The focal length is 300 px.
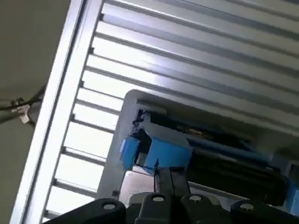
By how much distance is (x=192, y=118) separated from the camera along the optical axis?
343 millimetres

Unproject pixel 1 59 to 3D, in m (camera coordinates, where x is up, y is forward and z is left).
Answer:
(0.199, 1.124, 0.566)

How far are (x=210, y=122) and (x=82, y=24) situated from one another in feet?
0.60

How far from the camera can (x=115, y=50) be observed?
0.34 m

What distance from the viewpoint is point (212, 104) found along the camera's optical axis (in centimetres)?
34.3

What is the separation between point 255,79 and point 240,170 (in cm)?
17.2

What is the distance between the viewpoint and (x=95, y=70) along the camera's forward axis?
341 mm

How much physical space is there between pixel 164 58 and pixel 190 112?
6.8 cm

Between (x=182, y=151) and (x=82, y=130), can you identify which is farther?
(x=82, y=130)

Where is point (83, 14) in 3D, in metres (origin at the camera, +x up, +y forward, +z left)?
(0.113, 0.337, 0.076)

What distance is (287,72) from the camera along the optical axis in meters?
0.34

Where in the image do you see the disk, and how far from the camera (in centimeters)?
(223,157), 20.0 centimeters

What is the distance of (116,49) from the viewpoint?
337mm

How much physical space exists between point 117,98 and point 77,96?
4.6 centimetres

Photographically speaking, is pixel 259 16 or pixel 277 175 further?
pixel 259 16

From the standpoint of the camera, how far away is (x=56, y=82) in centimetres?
34.0

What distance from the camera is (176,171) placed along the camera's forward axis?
0.15 meters
